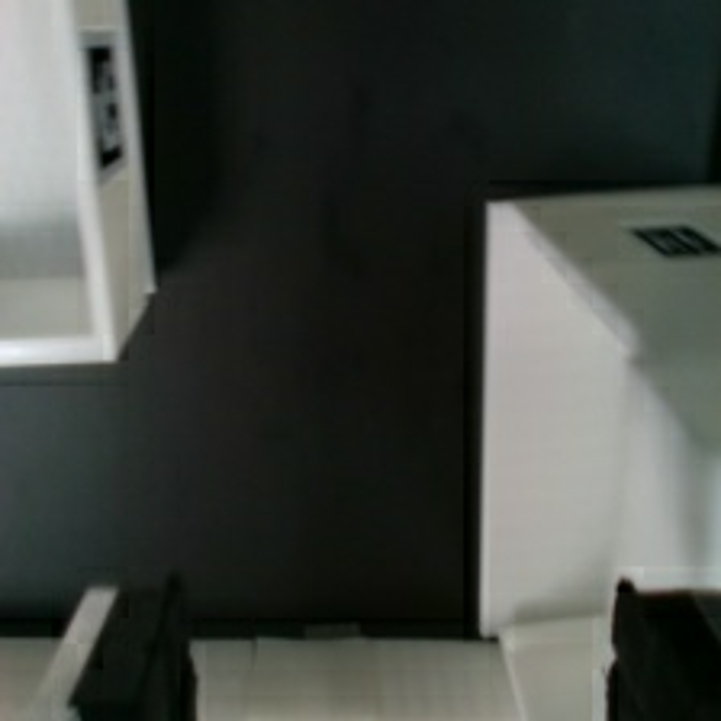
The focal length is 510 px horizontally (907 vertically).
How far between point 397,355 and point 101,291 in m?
0.109

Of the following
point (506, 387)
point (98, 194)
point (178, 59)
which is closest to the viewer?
point (98, 194)

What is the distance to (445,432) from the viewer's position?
0.718 ft

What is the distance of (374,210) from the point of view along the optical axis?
7.78 inches

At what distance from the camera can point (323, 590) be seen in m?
0.229

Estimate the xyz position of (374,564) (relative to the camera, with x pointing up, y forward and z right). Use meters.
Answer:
(-0.053, 0.229, 0.004)

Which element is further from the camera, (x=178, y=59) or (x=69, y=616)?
(x=69, y=616)

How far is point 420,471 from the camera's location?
0.222 m

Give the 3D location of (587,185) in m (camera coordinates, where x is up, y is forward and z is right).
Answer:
(0.038, 0.204, 0.088)

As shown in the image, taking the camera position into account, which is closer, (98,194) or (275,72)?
(98,194)

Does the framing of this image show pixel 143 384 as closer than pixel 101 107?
No

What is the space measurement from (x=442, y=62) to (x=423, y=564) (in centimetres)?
12.2

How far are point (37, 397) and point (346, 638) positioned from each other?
14.0 centimetres

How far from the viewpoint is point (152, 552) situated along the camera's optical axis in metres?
0.218

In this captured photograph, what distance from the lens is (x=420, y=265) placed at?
0.668ft

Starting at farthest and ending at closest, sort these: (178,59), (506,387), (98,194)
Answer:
(506,387), (178,59), (98,194)

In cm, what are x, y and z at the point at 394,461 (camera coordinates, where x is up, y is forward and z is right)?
(-2.6, 22.0, 1.2)

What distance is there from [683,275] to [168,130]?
17.1cm

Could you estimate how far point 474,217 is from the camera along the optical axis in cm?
20.2

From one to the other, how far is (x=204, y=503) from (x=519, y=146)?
0.501 feet

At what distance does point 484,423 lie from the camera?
220mm

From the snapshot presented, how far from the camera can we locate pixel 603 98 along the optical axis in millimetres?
198
